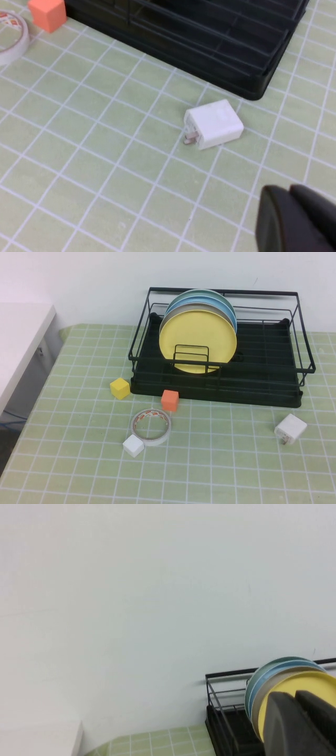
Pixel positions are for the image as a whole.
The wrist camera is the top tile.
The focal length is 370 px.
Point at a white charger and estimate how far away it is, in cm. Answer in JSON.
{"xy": [214, 125], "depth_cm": 43.8}
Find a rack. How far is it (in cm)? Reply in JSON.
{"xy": [201, 20], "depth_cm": 55.3}
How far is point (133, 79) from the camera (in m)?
0.51
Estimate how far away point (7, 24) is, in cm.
53.8
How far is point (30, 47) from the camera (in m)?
0.52
